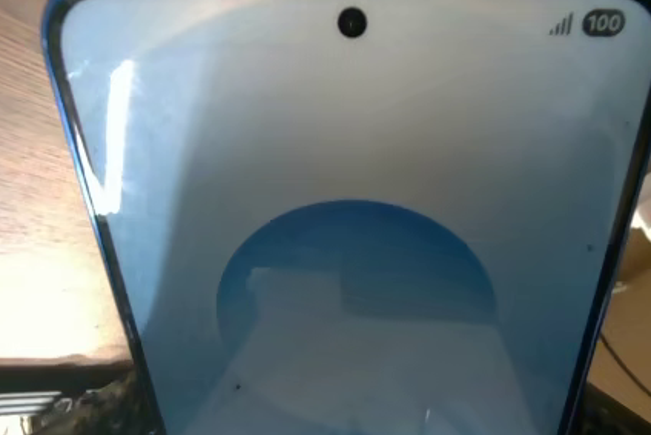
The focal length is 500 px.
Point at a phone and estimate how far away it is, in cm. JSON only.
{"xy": [360, 136], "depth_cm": 6.5}
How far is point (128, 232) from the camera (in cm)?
7.2
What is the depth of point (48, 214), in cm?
25.3
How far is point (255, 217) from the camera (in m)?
0.07
